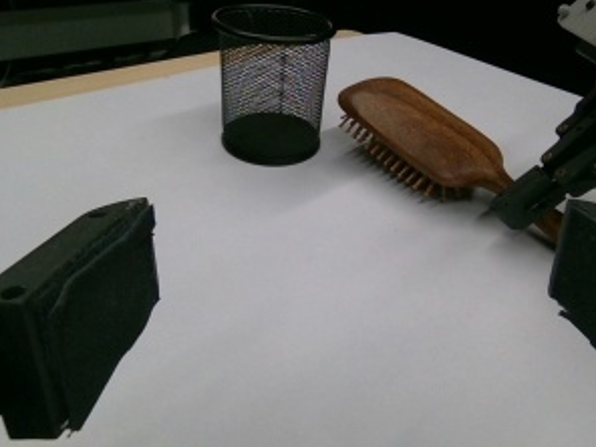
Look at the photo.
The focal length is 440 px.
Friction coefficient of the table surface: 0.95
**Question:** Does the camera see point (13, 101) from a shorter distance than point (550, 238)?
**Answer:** Nope

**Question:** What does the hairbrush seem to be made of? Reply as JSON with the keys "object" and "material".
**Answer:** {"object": "hairbrush", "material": "wood"}

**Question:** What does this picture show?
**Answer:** A robot gripper's dark fingers frame a white tabletop holding a black mesh container and a brown hairbrush, with another dark gripper at the brush's handle.

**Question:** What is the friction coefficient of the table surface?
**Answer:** 0.95

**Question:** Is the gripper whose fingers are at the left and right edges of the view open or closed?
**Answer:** Open

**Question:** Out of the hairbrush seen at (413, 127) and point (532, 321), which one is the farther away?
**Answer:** Looks like the hairbrush seen at (413, 127).

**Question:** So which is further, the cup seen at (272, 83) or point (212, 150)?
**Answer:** That would be point (212, 150).

